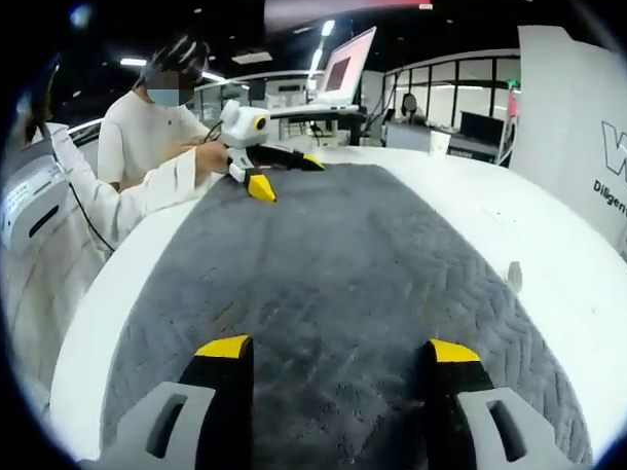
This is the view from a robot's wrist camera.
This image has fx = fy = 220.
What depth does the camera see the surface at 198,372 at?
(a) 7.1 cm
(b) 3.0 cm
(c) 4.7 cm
a
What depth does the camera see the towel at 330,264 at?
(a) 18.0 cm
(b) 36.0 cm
a
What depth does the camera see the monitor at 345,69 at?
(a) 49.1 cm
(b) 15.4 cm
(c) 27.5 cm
a
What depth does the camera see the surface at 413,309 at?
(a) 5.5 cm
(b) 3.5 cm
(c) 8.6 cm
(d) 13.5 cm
d
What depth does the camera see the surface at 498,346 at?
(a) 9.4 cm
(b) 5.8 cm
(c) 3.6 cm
a
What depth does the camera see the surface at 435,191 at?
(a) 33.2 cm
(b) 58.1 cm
a
